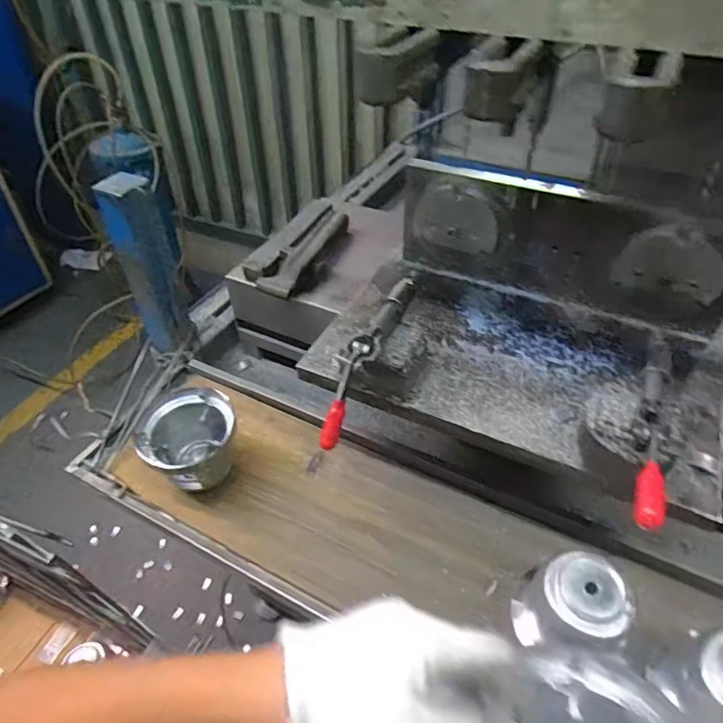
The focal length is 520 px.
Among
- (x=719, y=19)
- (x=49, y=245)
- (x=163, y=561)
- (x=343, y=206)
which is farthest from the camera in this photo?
(x=49, y=245)

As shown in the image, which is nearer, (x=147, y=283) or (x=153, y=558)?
(x=147, y=283)

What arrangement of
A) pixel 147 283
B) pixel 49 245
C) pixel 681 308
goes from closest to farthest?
pixel 681 308
pixel 147 283
pixel 49 245

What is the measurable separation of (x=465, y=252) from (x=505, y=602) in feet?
1.099

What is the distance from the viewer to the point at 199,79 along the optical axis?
1574mm

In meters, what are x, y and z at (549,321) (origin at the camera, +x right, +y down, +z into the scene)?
(0.186, -0.039, 0.517)

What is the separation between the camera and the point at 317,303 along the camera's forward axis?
642mm

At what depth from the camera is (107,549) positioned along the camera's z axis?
129.4 cm

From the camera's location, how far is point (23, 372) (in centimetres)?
159.3

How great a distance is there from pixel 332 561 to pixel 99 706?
0.250 m

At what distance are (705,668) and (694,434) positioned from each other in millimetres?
164

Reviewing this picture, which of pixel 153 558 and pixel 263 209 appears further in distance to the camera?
pixel 263 209

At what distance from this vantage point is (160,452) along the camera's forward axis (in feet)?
1.656

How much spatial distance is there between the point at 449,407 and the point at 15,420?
149.1 cm

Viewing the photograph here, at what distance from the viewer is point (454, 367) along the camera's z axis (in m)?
0.477

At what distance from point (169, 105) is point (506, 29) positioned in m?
1.604

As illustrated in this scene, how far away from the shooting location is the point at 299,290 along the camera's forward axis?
0.635 metres

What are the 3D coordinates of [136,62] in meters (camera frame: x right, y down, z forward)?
(-0.666, -0.886, 1.555)

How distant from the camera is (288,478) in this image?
0.546m

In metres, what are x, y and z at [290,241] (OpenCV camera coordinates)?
(-0.091, -0.154, 0.674)

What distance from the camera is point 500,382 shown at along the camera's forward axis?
46.3 cm

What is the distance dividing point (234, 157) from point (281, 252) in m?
1.236

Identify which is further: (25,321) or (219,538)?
(25,321)
